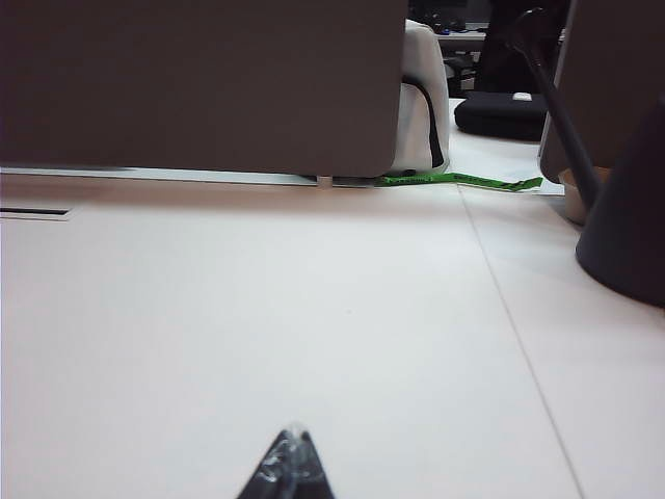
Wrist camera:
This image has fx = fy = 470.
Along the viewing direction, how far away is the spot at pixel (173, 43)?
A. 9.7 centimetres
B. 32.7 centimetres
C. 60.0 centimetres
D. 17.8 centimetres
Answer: C
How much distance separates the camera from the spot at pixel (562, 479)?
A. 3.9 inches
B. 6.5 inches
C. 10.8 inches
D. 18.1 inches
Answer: C
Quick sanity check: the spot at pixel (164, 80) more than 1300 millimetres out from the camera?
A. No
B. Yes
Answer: A
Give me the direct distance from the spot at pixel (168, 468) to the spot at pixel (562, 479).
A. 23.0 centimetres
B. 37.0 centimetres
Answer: A
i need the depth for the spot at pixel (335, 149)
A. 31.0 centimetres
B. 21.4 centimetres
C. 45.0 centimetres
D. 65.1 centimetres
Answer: D
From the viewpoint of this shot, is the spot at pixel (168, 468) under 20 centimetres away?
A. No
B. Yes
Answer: A
